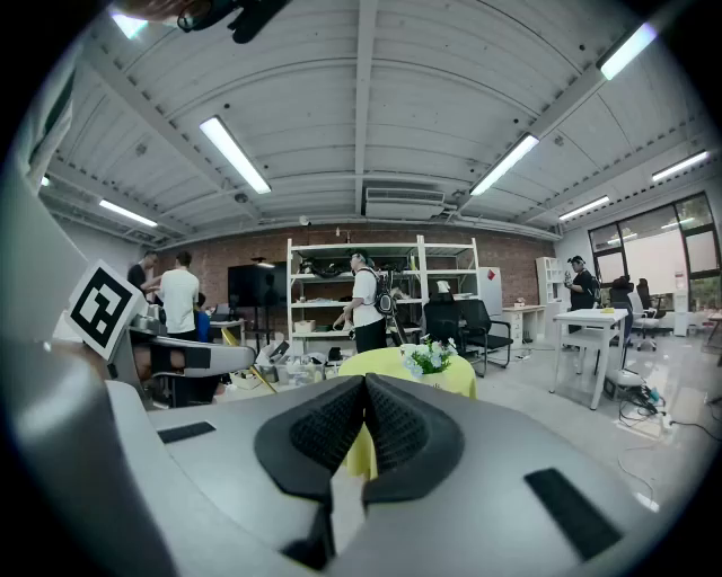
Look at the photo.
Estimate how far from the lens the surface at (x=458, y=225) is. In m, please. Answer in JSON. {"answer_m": 3.50}
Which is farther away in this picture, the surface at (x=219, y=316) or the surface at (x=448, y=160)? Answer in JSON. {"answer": "surface at (x=219, y=316)"}
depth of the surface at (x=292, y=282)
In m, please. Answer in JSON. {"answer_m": 2.75}
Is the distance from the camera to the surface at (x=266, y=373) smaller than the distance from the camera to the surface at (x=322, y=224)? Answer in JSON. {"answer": true}
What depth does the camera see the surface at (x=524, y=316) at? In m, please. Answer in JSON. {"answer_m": 3.17}
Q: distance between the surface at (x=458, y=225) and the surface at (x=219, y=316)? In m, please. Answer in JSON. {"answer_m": 5.45}
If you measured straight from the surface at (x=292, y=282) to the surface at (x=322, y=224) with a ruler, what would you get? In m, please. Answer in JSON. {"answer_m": 1.50}
